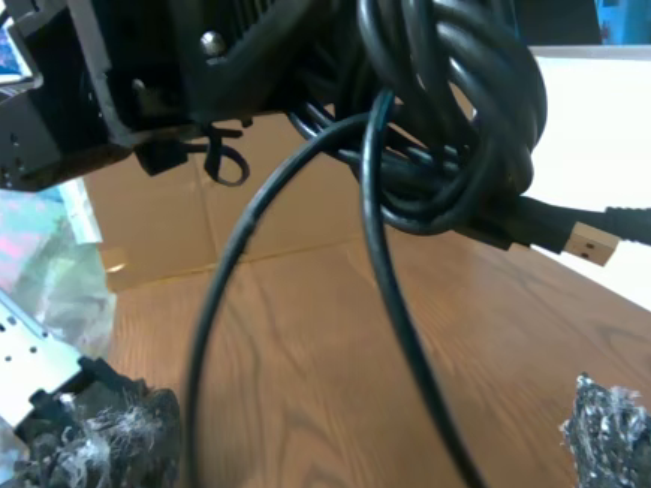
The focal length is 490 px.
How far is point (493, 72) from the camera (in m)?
0.109
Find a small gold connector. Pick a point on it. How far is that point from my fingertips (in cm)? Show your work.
Where the fingertips would meet: pixel (366, 445), depth ≈ 9.5 cm
Small gold connector: pixel (591, 244), depth ≈ 13.4 cm
Ahead = object depth - fingertip depth = 13.4 - 9.5 = 3.9 cm
Right of the fingertips ≈ 6.2 cm
Down from the fingertips ≈ -4.1 cm
Distance = √(ahead² + right² + down²) = √(3.9² + 6.2² + (-4.1)²) = 8.4 cm
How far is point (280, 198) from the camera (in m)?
1.015
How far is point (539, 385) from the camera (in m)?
0.618
